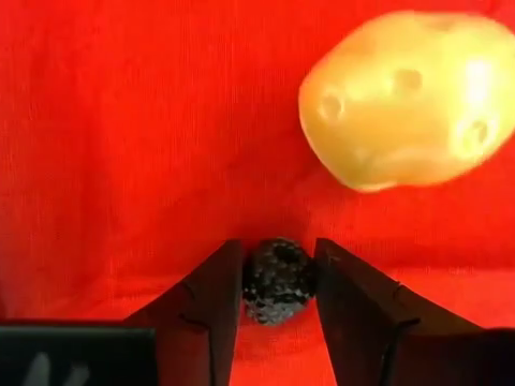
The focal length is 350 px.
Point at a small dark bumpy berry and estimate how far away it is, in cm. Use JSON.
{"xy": [279, 272], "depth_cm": 9.8}
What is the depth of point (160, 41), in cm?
10.6
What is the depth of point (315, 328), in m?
0.119
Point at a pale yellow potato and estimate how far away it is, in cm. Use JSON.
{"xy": [415, 94], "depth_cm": 8.0}
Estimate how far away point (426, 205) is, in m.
0.114
